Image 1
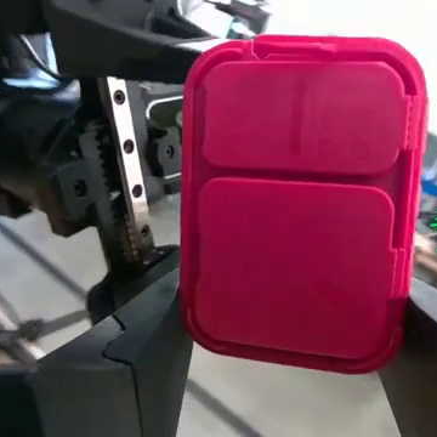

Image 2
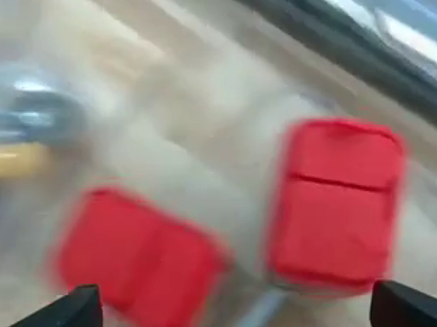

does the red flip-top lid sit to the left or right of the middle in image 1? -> right
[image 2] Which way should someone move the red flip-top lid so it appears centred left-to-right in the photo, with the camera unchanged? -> right
